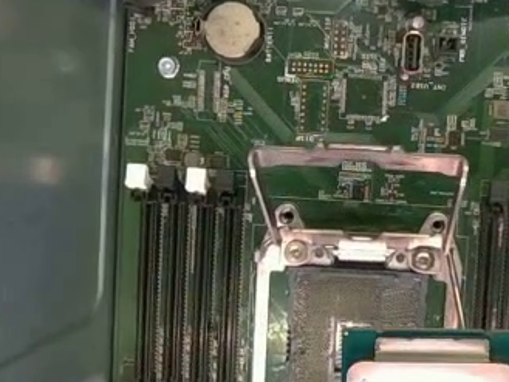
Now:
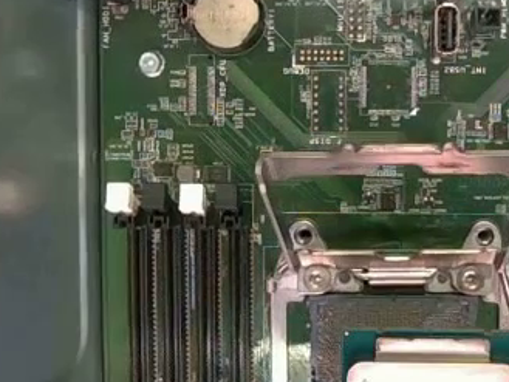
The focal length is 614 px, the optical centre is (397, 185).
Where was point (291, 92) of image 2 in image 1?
[283, 96]
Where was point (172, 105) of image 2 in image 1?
[183, 102]
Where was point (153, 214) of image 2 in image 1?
[164, 191]
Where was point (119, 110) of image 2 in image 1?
[139, 104]
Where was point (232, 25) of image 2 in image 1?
[237, 39]
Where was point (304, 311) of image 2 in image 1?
[284, 279]
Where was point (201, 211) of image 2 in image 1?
[203, 191]
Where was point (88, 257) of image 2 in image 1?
[107, 224]
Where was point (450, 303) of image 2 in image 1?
[406, 280]
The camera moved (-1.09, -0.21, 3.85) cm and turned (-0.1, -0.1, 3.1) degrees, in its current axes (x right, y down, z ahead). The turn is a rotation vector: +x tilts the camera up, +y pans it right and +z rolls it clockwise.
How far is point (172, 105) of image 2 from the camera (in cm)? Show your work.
Match in image 1: (183, 102)
Lens distortion: small
Corrected for the turn = (183, 102) rotated by (0.1, 0.1, -3.1) degrees = (180, 113)
Shift in x = 180 − 172 = 8 px, too small to triangulate
Estimated depth ≈ 18.9 cm
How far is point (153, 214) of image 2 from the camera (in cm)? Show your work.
Match in image 1: (164, 191)
Lens distortion: small
Corrected for the turn = (164, 191) rotated by (0.1, 0.1, -3.1) degrees = (166, 202)
Shift in x = 166 − 153 = 13 px
Pixels from centre = 166 − 397 = -231 px
Depth = (focal length × move right − pixels from centre × move ahead) / shift = (614 × (-1.09) − (-231) × 3.85) / 13 = (-669.26 − (-889.35)) / 13 = 220.09 / 13 = 16.9 cm
